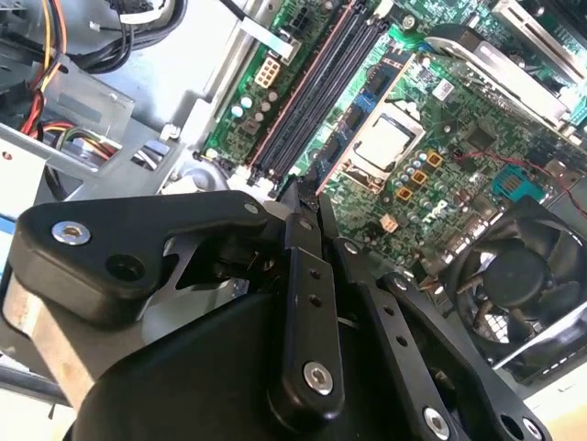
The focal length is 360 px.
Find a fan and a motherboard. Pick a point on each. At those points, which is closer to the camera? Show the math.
Fan: at (520, 277), depth: about 23.8 cm
Motherboard: at (426, 112), depth: about 28.1 cm
Comparison: 23.8 < 28.1
Answer: fan
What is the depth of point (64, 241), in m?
0.067
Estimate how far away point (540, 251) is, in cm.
23.6
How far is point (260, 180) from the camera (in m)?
0.297
